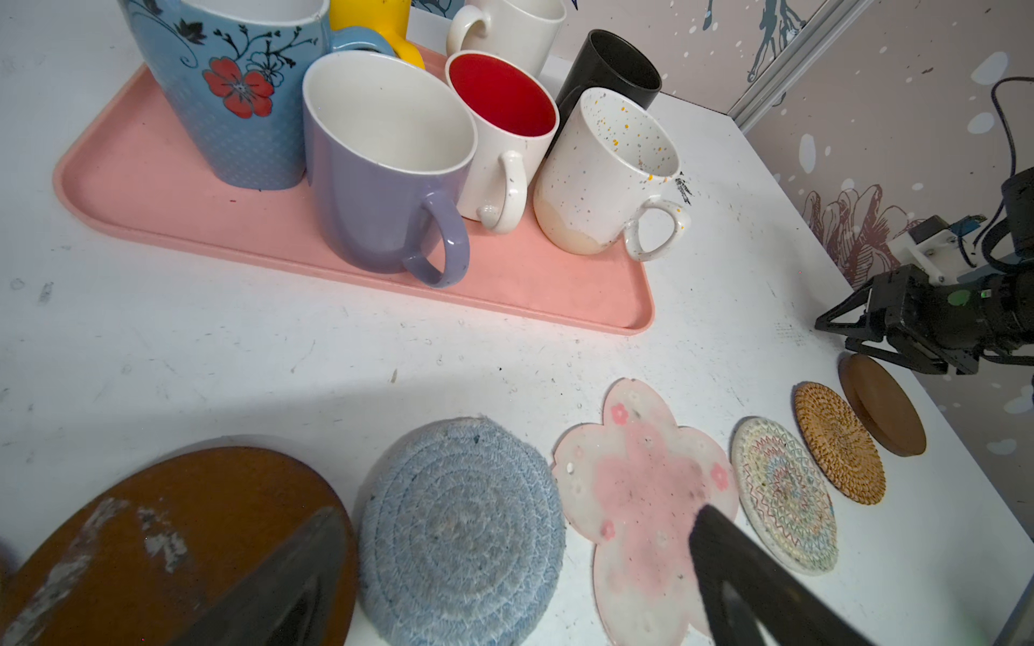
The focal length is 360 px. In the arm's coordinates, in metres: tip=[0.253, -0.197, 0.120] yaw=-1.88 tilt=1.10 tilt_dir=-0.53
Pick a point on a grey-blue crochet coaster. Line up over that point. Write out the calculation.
Grey-blue crochet coaster: at (461, 534)
Where the gripper would land: (424, 547)
Error right in the picture ≈ 0.017 m
Error up in the picture ≈ 0.005 m
Picture right, in the arm's axes = (cos(yaw), sin(yaw)) = (cos(-1.88), sin(-1.88)) = (-0.304, -0.953)
Picture up, in the arm's axes = (-sin(yaw), cos(yaw)) = (0.953, -0.304)
Move = error right × picture right + error up × picture up = 0.017 × (-0.304, -0.953) + 0.005 × (0.953, -0.304) = (0.000, -0.018) m
Goal = tip + move = (0.253, -0.197) + (0.000, -0.018) = (0.253, -0.215) m
Length of the move = √(0.000² + (-0.018)²) = 0.018 m
Lined up to begin with (within 0.02 m)? 0.018 < 0.02, so yes
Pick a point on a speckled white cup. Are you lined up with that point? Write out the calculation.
Speckled white cup: at (608, 167)
Where the gripper would land: (424, 547)
Error right in the picture ≈ 0.079 m
Error up in the picture ≈ 0.203 m
Picture right, in the arm's axes = (cos(yaw), sin(yaw)) = (cos(-1.88), sin(-1.88)) = (-0.304, -0.953)
Picture up, in the arm's axes = (-sin(yaw), cos(yaw)) = (0.953, -0.304)
Move = error right × picture right + error up × picture up = 0.079 × (-0.304, -0.953) + 0.203 × (0.953, -0.304) = (0.169, -0.137) m
Goal = tip + move = (0.253, -0.197) + (0.169, -0.137) = (0.422, -0.334) m
Length of the move = √(0.169² + (-0.137)²) = 0.218 m
Lined up (within 0.02 m)? 0.218 ≥ 0.02, so no
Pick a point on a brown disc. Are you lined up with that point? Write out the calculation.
Brown disc: at (145, 557)
Where the gripper would land: (424, 547)
Error right in the picture ≈ -0.104 m
Error up in the picture ≈ -0.004 m
Picture right, in the arm's axes = (cos(yaw), sin(yaw)) = (cos(-1.88), sin(-1.88)) = (-0.304, -0.953)
Picture up, in the arm's axes = (-sin(yaw), cos(yaw)) = (0.953, -0.304)
Move = error right × picture right + error up × picture up = -0.104 × (-0.304, -0.953) + (-0.004) × (0.953, -0.304) = (0.028, 0.100) m
Goal = tip + move = (0.253, -0.197) + (0.028, 0.100) = (0.281, -0.097) m
Length of the move = √(0.028² + 0.100²) = 0.104 m
Lined up (within 0.02 m)? 0.104 ≥ 0.02, so no
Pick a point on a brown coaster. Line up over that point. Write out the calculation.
Brown coaster: at (835, 434)
Where the gripper would land: (424, 547)
Error right in the picture ≈ 0.385 m
Error up in the picture ≈ 0.092 m
Picture right, in the arm's axes = (cos(yaw), sin(yaw)) = (cos(-1.88), sin(-1.88)) = (-0.304, -0.953)
Picture up, in the arm's axes = (-sin(yaw), cos(yaw)) = (0.953, -0.304)
Move = error right × picture right + error up × picture up = 0.385 × (-0.304, -0.953) + 0.092 × (0.953, -0.304) = (-0.029, -0.395) m
Goal = tip + move = (0.253, -0.197) + (-0.029, -0.395) = (0.224, -0.592) m
Length of the move = √((-0.029)² + (-0.395)²) = 0.396 m
Lined up to begin with (within 0.02 m)? 0.396 ≥ 0.02, so no
